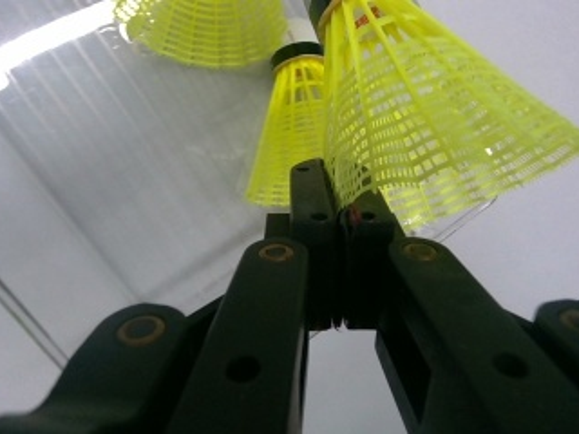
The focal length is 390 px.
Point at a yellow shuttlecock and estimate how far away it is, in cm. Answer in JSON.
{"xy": [214, 33], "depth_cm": 17.9}
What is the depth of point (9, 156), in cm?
17.2
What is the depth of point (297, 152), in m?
0.159
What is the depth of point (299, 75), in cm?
16.8
